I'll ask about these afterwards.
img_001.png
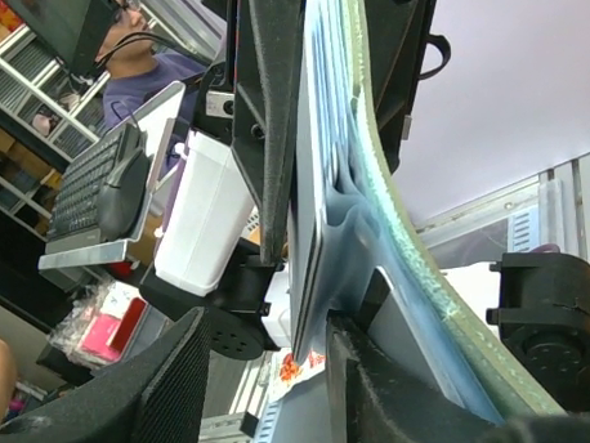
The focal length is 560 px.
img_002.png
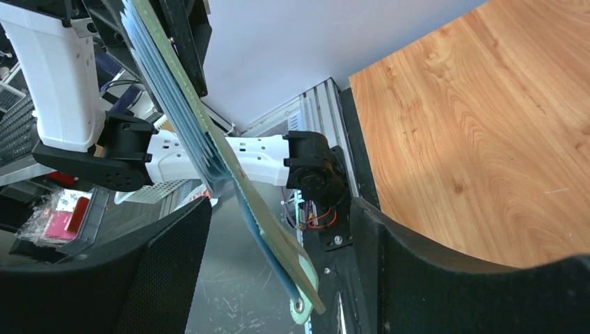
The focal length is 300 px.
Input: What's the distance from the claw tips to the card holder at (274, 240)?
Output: 0.040 m
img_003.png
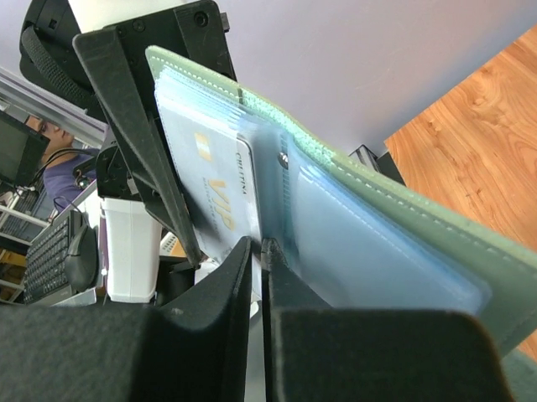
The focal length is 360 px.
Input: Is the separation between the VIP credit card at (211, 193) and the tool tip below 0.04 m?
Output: yes
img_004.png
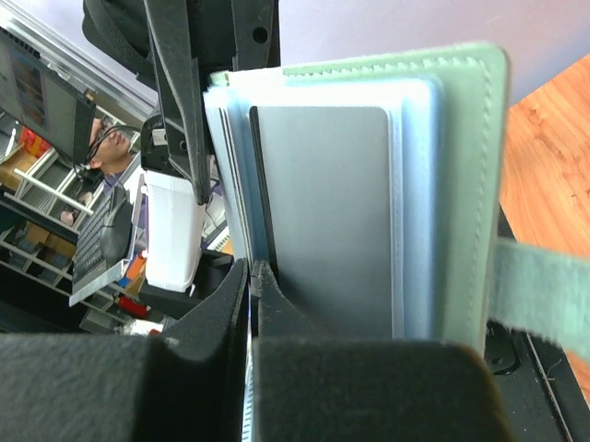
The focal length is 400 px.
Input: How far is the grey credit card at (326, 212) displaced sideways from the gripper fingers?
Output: 0.023 m to the right
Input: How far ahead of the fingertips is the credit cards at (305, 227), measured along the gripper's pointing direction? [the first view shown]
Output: 0.009 m
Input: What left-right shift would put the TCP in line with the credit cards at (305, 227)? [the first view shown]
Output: 0.009 m to the right
